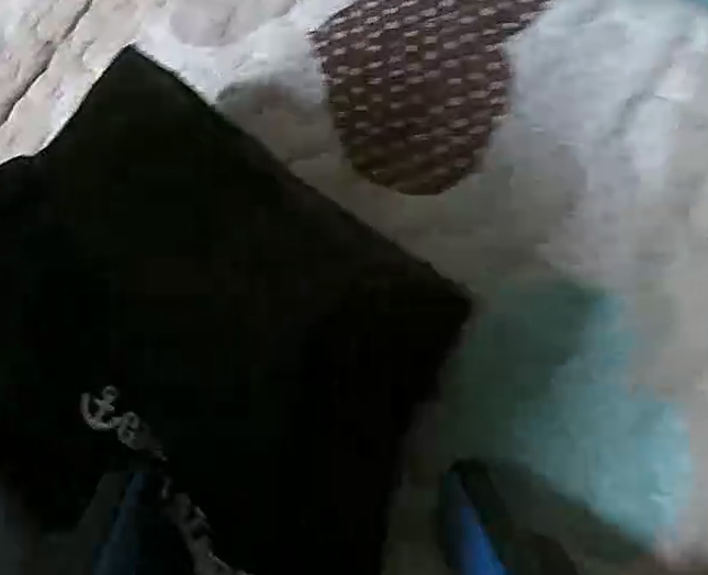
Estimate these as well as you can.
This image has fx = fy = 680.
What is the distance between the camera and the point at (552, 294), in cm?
12.6 cm, roughly.
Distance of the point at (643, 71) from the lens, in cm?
The camera is 12.9 cm from the point at (643, 71).
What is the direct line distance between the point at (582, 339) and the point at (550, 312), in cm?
Roughly 0.8 cm in a straight line.
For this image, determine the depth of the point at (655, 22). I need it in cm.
The depth is 13.0 cm.
